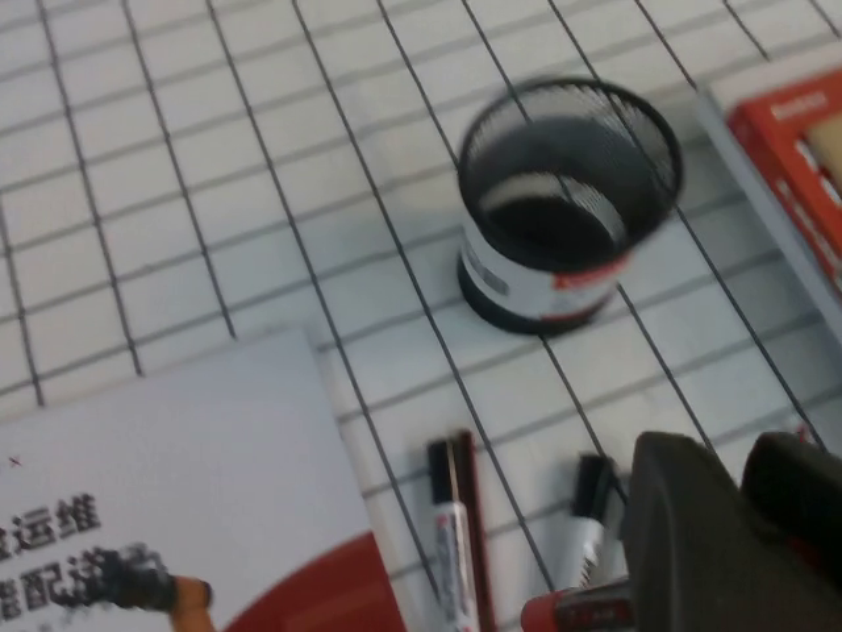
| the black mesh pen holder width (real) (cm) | 8.2 |
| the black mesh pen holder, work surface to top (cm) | 9.7 |
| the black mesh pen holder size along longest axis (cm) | 11.6 |
